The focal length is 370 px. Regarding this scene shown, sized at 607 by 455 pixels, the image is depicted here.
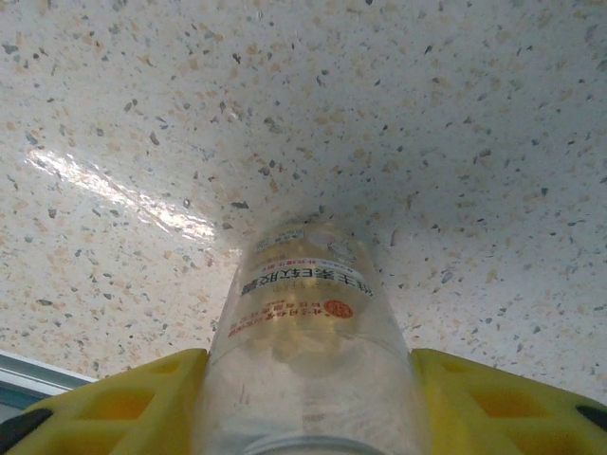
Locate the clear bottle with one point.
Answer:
[313,360]

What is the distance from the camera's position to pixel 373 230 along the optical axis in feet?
0.423

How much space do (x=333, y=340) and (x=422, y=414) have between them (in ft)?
0.076

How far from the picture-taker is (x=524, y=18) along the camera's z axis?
10.5cm

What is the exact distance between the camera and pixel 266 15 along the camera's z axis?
0.104 metres

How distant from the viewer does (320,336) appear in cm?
7.5

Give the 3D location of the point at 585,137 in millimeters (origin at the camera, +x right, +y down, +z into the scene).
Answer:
(90, -30, 118)

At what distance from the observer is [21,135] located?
0.378 ft

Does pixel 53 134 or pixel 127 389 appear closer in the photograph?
pixel 127 389

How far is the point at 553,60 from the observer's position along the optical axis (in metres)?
0.109

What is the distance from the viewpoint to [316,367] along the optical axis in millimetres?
70

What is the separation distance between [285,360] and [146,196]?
0.263ft

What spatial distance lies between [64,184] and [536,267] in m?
0.167

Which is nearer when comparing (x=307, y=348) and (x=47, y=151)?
(x=307, y=348)

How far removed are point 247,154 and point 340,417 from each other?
0.271 ft

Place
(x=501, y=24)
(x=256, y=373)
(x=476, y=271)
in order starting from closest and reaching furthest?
1. (x=256, y=373)
2. (x=501, y=24)
3. (x=476, y=271)

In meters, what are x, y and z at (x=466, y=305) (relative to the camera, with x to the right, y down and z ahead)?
(0.062, 0.028, 0.141)

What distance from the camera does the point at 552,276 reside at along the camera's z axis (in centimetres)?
13.7
